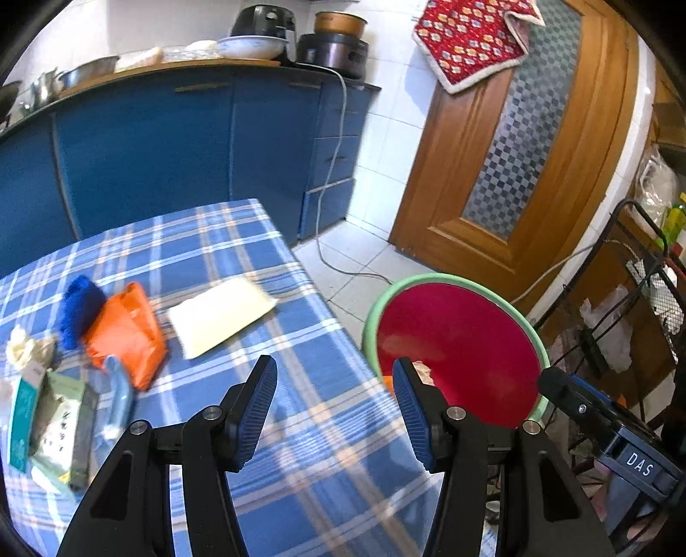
Operator: Which is nearer to us in this shot, the point at (310,137) or the point at (380,450)?
Robot: The point at (380,450).
Operator: Locate a desk and estimate the distance from the camera (inches).
Robot: (299,428), 7 inches
